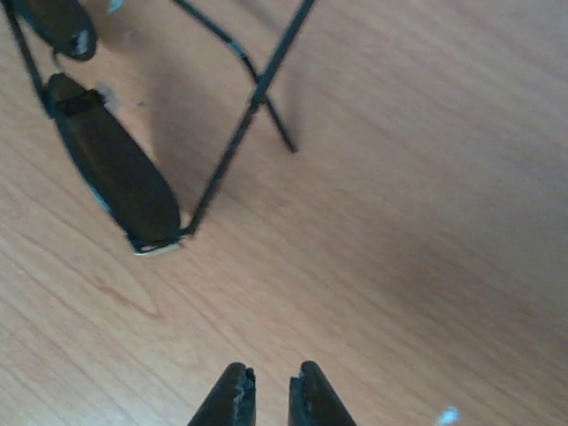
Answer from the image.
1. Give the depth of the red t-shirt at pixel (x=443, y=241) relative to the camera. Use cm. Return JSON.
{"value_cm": null}
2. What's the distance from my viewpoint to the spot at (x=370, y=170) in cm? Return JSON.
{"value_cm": 16.7}
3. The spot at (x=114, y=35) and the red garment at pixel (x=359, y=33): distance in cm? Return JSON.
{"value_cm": null}
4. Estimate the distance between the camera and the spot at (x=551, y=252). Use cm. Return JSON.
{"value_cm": 15.3}
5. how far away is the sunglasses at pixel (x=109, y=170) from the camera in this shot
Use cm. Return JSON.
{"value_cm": 13.7}
